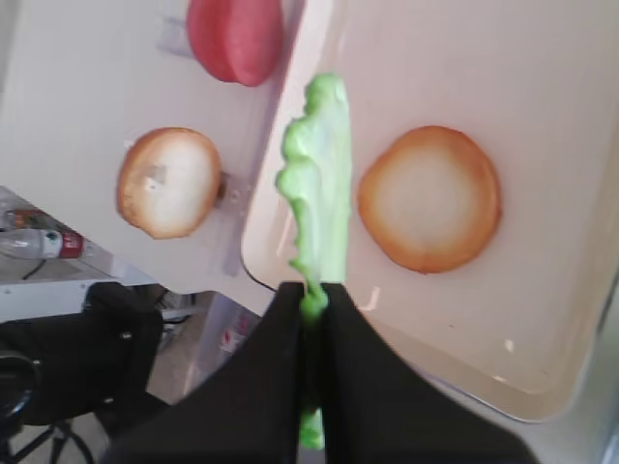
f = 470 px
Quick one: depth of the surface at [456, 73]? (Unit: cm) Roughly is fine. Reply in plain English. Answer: Roughly 33 centimeters from the viewpoint.
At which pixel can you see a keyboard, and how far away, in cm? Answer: I can't answer that: there isn't a keyboard in the photo.
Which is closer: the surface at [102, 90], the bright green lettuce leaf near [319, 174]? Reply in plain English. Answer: The bright green lettuce leaf near [319, 174], it seems.
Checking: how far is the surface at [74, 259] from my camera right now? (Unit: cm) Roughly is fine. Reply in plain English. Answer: Around 114 centimeters.
